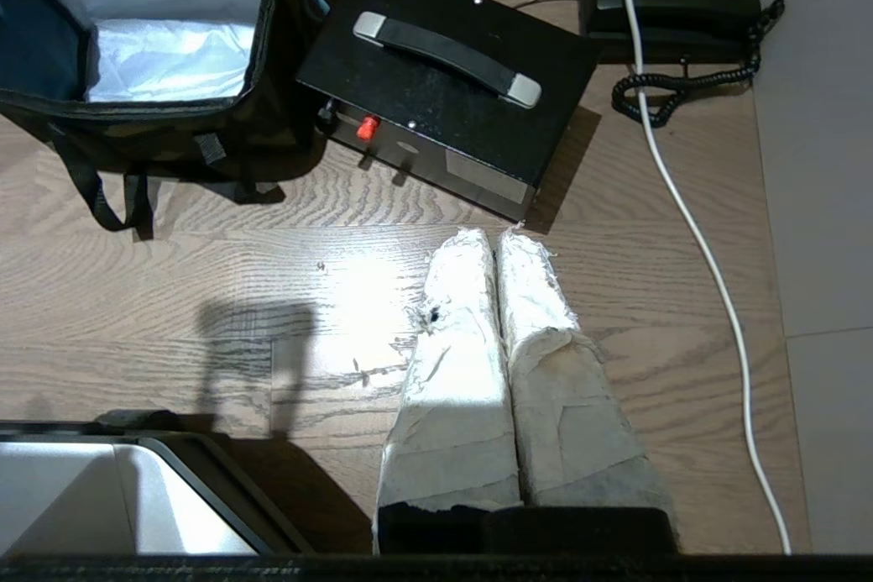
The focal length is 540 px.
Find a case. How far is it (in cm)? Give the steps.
Location: (451, 104)
Edge pixels: (323, 24), (562, 136)
Size in the image = √((562 - 323)² + (136 - 24)²) = 264 px
Actual size ≈ 27.4 cm
Distance from the camera = focal length · actual size / size in the image = 540 · 27.4 / 264 = 56.0 cm
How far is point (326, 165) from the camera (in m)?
0.692
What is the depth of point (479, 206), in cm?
68.0
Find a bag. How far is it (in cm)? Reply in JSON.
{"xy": [157, 137], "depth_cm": 56.9}
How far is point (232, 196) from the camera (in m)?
0.688
